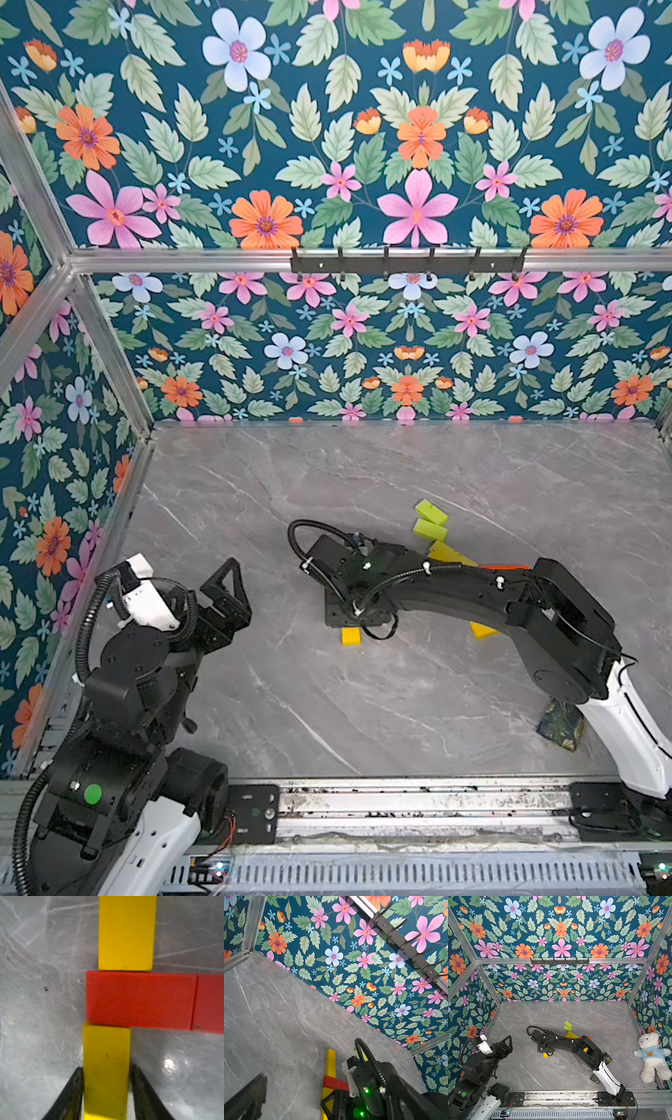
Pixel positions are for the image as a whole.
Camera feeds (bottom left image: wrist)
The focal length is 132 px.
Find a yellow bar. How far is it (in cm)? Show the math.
Pixel: (106, 1045)
Endpoints: (83, 1070), (129, 1070)
Span in pixels = 129 - 83 = 46 px
Actual span ≈ 2.9 cm
Depth = focal length * actual span / span in pixels = 132 * 2.9 / 46 = 8.3 cm
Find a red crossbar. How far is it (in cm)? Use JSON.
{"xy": [139, 999], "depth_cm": 7.3}
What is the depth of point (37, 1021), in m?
0.10
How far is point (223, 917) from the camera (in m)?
0.07
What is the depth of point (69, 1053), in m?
0.10
